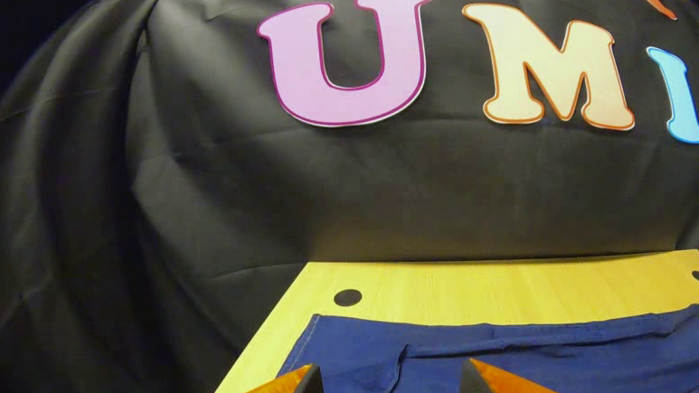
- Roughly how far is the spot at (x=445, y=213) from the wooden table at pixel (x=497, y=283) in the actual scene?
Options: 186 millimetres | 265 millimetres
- 186 millimetres
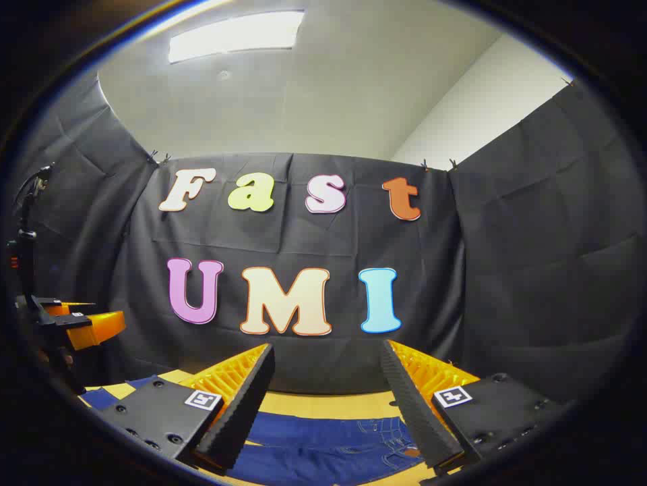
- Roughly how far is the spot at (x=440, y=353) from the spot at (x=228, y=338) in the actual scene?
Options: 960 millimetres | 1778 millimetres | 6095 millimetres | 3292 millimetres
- 960 millimetres
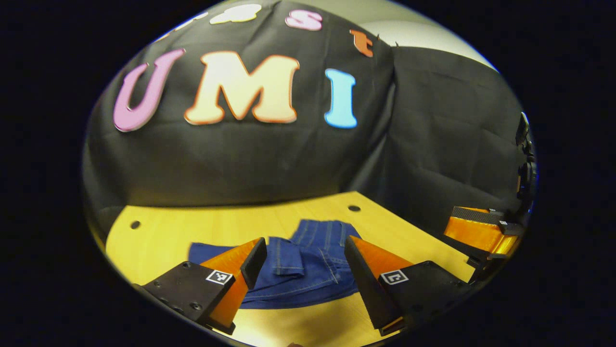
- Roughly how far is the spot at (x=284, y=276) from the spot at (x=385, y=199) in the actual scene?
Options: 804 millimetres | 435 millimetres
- 804 millimetres
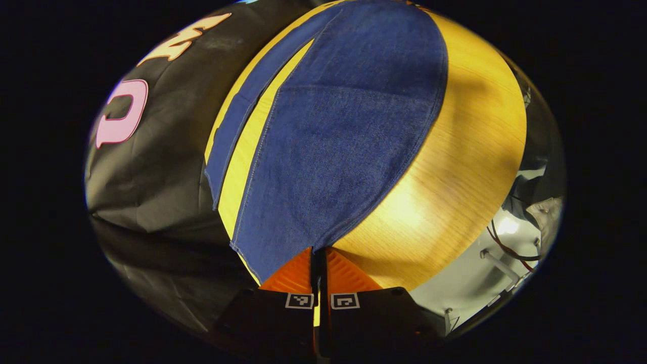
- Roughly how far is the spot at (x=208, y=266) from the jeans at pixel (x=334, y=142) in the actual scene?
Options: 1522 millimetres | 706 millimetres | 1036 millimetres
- 706 millimetres
